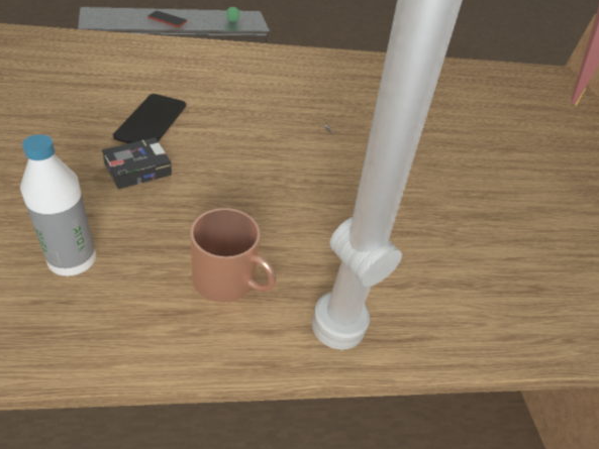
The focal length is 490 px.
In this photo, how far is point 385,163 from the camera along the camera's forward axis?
41.4 cm

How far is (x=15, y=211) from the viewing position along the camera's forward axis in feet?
2.31

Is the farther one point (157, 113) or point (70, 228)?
point (157, 113)

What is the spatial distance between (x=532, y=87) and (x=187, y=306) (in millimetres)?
1017

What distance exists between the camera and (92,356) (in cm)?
56.6

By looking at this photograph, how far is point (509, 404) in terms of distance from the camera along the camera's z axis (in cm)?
145.7

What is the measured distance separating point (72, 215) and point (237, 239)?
0.21 metres

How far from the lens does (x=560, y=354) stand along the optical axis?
2.172 ft

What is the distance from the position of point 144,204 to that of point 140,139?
6.09 inches

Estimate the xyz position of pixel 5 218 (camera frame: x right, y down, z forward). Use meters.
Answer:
(-0.421, -0.009, 0.691)

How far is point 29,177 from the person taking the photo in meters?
0.53

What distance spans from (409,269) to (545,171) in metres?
0.43

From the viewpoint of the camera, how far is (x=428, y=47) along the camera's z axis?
334 mm

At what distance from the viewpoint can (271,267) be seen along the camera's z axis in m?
0.60

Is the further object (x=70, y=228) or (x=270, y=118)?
(x=270, y=118)

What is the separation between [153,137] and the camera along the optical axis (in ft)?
2.79

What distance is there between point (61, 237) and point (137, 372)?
189mm

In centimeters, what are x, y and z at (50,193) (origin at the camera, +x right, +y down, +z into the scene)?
(-28.0, -3.5, 54.2)

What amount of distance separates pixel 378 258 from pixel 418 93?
0.618 feet

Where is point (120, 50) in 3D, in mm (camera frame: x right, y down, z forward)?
(-391, -380, 1060)
